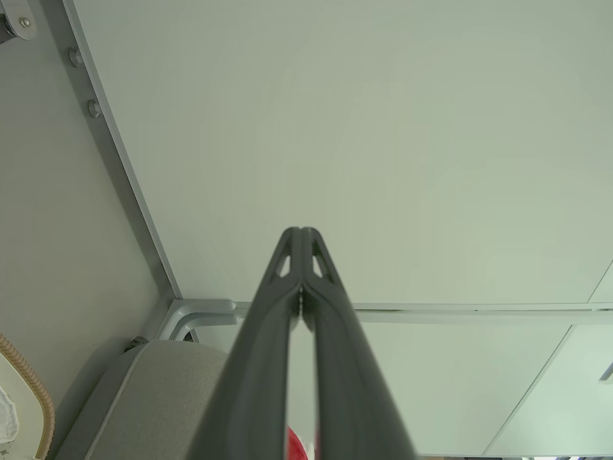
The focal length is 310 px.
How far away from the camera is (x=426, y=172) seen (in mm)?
640

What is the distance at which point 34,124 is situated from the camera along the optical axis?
18.16 inches

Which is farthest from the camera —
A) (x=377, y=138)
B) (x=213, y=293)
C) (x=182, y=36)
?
(x=213, y=293)

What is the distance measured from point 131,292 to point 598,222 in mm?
1049

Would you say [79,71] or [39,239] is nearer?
[39,239]

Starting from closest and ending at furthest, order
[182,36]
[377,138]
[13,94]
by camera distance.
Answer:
[13,94] → [182,36] → [377,138]

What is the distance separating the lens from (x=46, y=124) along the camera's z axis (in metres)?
0.484

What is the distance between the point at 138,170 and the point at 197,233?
7.70 inches

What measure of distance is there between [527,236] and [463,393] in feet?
2.198

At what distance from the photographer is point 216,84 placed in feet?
1.822

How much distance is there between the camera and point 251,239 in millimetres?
765

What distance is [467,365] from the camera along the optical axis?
3.303 ft

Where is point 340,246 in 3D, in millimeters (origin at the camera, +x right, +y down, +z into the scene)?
(80, 39, 762)

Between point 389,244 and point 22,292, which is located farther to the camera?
point 389,244

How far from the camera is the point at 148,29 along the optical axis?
50.3 cm

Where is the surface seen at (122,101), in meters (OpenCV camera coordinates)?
(-0.353, -0.246, 0.576)

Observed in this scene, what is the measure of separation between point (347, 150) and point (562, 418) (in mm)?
1298

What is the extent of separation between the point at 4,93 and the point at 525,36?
779mm

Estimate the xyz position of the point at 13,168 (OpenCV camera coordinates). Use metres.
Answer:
(-0.434, -0.090, 0.429)

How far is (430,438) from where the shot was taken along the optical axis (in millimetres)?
1285

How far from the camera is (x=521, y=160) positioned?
23.76 inches

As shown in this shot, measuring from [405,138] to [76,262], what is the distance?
0.655 meters

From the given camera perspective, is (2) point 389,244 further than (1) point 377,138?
Yes
